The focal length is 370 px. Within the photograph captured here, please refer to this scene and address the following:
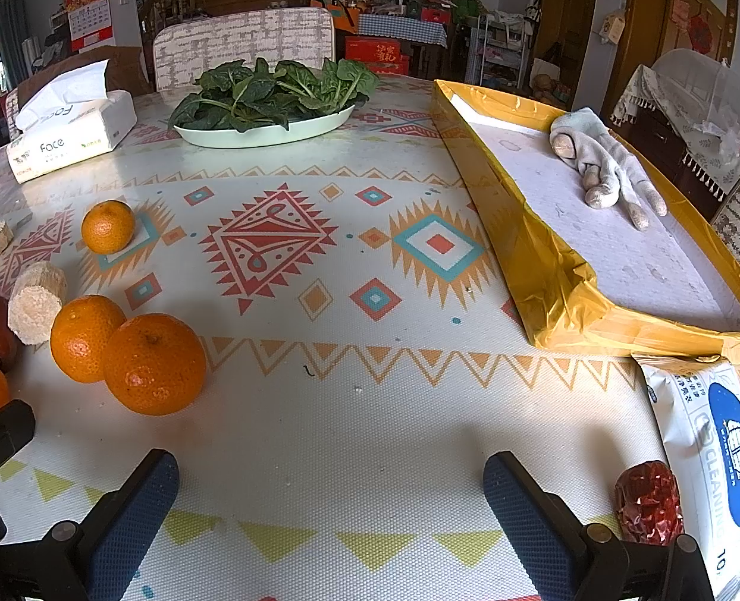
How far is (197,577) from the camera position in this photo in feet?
0.24

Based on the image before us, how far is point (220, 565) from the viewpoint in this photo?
79 millimetres

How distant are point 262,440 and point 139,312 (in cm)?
8.7

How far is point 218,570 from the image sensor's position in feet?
0.25

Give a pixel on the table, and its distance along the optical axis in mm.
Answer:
(336, 413), 118 mm

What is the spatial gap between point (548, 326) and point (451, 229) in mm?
86

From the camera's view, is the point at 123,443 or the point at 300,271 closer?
the point at 123,443

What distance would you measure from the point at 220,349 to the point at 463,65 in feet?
12.74

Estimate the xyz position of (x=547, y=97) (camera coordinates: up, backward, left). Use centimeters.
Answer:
(170.7, -242.1, -148.4)

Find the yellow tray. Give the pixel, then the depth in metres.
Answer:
(563, 270), 0.123 metres

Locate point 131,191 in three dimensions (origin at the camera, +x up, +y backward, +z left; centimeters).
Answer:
(8.6, -21.7, 16.9)

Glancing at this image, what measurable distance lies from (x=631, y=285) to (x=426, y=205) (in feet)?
0.46

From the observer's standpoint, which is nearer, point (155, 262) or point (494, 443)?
point (494, 443)

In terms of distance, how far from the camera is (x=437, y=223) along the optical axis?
20.1cm

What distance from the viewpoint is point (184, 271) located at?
160 millimetres

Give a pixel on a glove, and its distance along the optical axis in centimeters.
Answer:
(604, 170), 25.6 centimeters

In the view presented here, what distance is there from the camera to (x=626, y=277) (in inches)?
7.51

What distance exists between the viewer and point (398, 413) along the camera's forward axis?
0.12 meters

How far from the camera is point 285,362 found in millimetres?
130

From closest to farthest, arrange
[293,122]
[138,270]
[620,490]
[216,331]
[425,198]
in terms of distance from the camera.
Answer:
[620,490] < [216,331] < [138,270] < [425,198] < [293,122]
